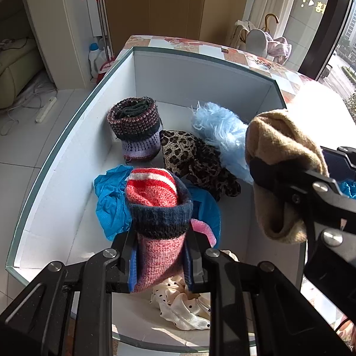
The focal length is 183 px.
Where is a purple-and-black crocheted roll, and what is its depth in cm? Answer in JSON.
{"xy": [136, 130], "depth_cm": 18.7}
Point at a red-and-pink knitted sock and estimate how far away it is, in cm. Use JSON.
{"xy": [157, 222], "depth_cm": 8.1}
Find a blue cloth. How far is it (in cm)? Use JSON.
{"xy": [111, 198], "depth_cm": 18.1}
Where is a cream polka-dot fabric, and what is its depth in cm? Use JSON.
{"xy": [183, 306], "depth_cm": 10.7}
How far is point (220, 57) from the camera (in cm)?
37.7
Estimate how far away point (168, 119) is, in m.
0.27
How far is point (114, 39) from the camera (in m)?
0.94
